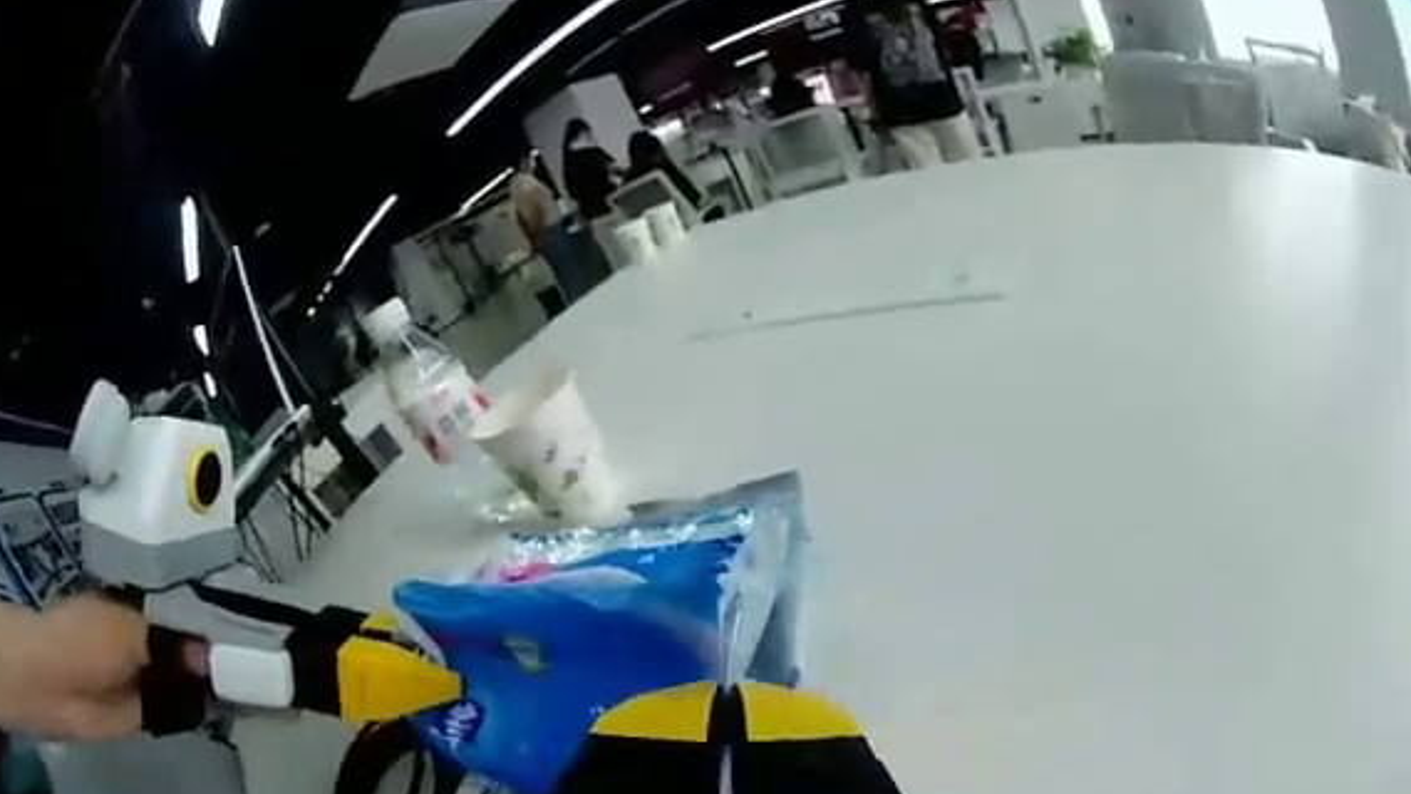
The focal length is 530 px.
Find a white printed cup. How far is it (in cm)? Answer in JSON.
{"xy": [539, 432], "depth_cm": 27.1}
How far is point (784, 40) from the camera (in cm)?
247.3
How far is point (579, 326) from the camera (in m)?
0.771
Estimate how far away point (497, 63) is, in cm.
341.8
